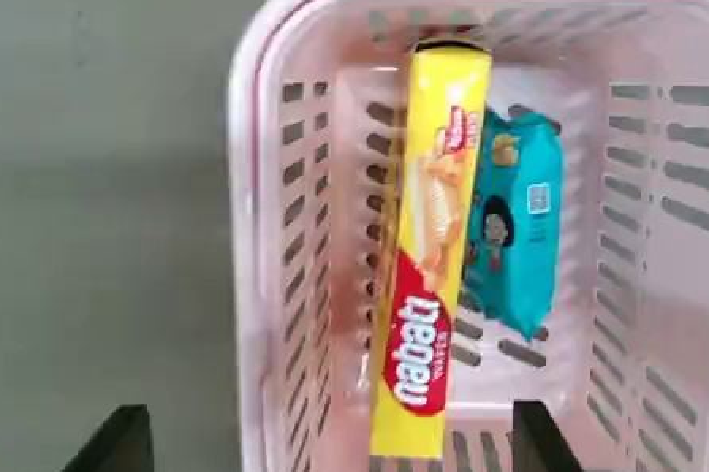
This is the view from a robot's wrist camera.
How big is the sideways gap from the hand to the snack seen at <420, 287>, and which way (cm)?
right: 3.0
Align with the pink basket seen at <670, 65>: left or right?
right
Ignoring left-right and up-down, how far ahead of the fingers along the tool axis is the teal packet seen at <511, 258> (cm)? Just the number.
16.7
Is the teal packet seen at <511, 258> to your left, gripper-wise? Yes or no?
No
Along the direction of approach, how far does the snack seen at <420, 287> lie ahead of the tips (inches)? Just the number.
4.8
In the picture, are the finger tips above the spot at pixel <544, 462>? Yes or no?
Yes
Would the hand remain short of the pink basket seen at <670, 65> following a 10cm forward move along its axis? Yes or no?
Yes
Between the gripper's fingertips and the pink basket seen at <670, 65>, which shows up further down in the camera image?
The gripper's fingertips
